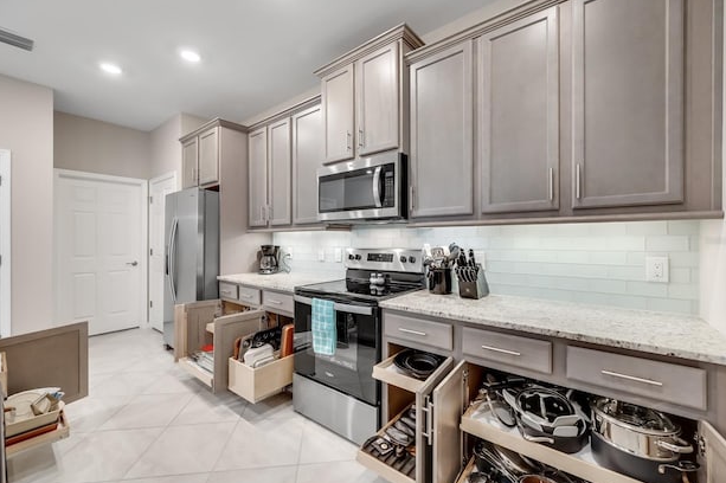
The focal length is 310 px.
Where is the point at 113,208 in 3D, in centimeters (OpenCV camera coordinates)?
(-332, -44, 415)

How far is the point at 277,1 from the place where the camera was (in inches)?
78.0

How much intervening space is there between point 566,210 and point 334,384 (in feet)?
5.39

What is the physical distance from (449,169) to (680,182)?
986 mm

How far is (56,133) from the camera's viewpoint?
3676 mm

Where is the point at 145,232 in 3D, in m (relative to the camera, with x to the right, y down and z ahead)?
(-3.05, -0.13, 4.36)

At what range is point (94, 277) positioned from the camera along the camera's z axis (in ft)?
13.2

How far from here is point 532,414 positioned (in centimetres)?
124

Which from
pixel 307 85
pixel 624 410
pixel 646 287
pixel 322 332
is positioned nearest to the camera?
pixel 624 410

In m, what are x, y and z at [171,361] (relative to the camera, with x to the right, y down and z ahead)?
(-1.96, 1.23, 3.19)

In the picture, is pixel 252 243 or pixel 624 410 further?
pixel 252 243

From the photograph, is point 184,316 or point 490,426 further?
point 184,316

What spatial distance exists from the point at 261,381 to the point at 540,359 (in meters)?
1.70

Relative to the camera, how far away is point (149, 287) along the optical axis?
4387 millimetres

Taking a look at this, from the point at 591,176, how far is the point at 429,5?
4.94ft

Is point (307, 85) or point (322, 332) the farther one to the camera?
point (307, 85)

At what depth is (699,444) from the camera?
1.00 meters

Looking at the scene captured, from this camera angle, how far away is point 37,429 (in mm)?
1617

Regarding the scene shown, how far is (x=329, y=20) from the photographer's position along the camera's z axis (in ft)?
7.05

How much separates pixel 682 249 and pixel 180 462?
279 centimetres

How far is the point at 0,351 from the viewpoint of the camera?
5.63ft

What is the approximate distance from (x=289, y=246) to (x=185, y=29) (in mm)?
1999

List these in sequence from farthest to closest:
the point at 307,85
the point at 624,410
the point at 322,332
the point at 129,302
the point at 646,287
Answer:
the point at 129,302 > the point at 307,85 > the point at 322,332 > the point at 646,287 > the point at 624,410
